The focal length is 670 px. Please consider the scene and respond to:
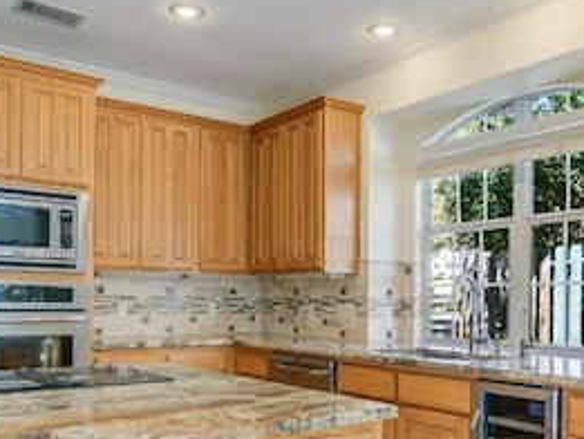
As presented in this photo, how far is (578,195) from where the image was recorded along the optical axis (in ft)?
11.8

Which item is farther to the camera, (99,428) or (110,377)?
(110,377)

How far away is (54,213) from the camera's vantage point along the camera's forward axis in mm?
3827

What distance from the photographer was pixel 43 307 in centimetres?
374

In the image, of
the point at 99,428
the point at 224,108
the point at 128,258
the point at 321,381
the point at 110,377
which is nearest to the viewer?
the point at 99,428

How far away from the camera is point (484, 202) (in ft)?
13.6

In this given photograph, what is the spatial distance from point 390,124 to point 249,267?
4.76 feet

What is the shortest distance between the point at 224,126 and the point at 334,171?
3.30 feet

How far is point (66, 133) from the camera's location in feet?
12.9

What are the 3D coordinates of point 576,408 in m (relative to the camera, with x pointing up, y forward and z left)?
(-0.72, 2.47, -1.08)

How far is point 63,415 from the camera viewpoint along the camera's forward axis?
1598 millimetres

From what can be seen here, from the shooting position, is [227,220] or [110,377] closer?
[110,377]

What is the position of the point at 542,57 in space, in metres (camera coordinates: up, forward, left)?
(0.79, 3.40, -1.24)

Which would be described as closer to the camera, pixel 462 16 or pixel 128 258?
pixel 462 16

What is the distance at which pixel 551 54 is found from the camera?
3365mm

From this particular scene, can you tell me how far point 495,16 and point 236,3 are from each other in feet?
4.51

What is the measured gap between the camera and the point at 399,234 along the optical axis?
15.1 feet

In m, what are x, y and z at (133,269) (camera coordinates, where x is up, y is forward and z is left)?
(-0.35, 4.50, 1.08)

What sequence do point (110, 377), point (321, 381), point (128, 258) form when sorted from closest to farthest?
point (110, 377) < point (321, 381) < point (128, 258)

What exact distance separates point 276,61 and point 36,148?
1635 millimetres

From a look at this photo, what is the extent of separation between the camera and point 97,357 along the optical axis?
418 centimetres

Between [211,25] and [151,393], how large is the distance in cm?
253

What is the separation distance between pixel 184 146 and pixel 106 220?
0.79m
